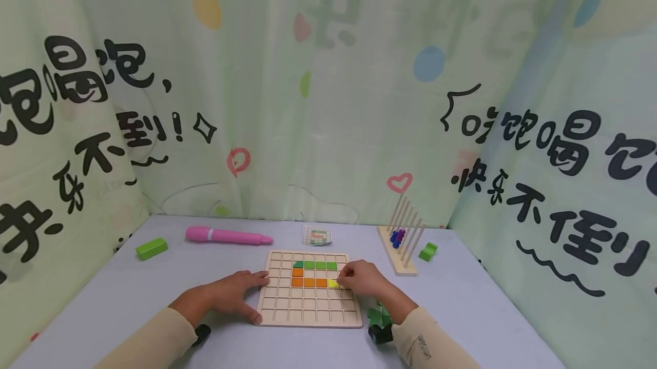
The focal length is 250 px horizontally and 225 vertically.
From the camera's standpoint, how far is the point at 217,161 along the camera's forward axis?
689 millimetres

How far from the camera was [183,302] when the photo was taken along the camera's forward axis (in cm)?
42.2

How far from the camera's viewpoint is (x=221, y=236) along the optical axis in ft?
2.28

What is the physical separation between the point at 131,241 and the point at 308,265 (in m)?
0.48

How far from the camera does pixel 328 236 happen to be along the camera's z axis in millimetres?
775

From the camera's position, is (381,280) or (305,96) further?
(305,96)

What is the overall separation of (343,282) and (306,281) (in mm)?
96

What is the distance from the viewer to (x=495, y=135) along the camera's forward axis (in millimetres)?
746

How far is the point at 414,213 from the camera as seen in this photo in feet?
2.17

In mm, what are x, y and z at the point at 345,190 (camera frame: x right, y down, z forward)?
(83, 22, 794)

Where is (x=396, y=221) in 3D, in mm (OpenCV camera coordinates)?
(235, 126, 764)

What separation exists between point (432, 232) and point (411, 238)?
25.6cm

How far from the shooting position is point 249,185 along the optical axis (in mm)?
748

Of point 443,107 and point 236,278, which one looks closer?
point 236,278

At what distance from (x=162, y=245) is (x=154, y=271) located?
2.92 inches

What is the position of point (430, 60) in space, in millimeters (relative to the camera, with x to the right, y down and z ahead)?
(274, -342, 620)

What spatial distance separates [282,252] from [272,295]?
0.470 feet

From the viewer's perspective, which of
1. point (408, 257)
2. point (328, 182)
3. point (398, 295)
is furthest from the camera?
point (328, 182)

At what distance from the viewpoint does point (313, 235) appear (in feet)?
2.53

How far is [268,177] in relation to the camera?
28.97 inches

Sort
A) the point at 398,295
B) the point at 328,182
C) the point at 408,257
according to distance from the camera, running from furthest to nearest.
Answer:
the point at 328,182 > the point at 408,257 > the point at 398,295

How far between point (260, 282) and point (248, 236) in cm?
17.7

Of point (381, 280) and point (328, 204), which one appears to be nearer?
point (381, 280)
